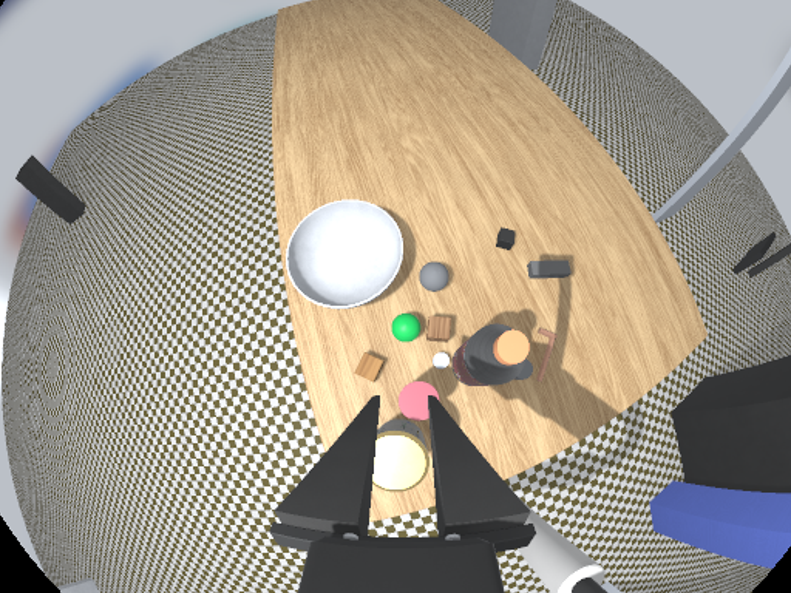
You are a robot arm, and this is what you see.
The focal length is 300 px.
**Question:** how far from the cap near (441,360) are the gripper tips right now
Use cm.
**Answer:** 22.2 cm.

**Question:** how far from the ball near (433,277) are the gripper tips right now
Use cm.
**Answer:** 24.2 cm.

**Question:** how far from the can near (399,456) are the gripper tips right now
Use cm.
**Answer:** 12.0 cm.

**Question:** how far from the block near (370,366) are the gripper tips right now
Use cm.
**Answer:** 21.6 cm.

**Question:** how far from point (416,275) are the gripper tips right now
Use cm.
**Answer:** 28.3 cm.

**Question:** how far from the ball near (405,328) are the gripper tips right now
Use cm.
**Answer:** 20.3 cm.

